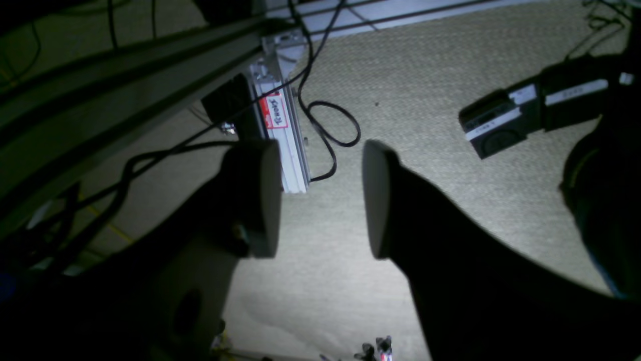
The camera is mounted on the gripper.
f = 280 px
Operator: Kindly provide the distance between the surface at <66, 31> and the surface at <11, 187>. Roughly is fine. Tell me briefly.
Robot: Going straight from the surface at <66, 31> to the surface at <11, 187> covers 33 in.
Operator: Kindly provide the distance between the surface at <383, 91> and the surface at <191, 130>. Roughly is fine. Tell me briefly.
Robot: Going straight from the surface at <383, 91> to the surface at <191, 130> covers 20 in.
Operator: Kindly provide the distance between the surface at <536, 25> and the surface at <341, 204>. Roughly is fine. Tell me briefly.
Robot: Going straight from the surface at <536, 25> to the surface at <341, 204> covers 22 in.
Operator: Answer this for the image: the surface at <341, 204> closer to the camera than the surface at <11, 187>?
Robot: No.
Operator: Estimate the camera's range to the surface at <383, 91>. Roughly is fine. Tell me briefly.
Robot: From where the picture was taken, the surface at <383, 91> is about 23 in away.
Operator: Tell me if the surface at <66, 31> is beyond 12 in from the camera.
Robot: Yes.
